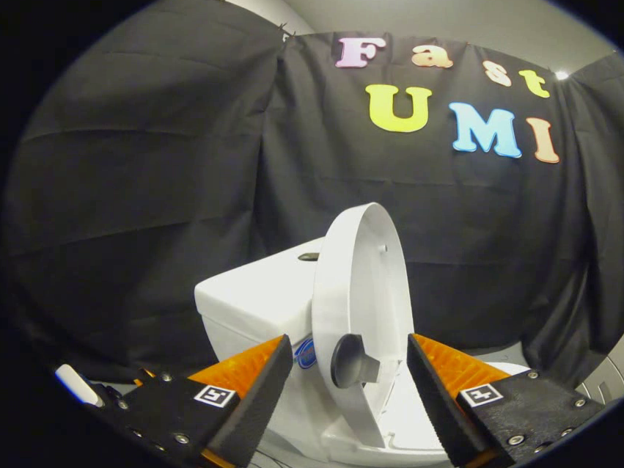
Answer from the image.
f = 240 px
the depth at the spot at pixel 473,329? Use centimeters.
around 82.5cm
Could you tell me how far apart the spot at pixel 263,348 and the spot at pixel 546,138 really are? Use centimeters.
around 147.2cm
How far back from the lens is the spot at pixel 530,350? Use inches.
around 24.9in
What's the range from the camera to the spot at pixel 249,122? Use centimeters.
around 97.5cm
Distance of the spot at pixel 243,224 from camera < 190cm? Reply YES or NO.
YES
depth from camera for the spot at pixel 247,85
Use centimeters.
around 92.2cm
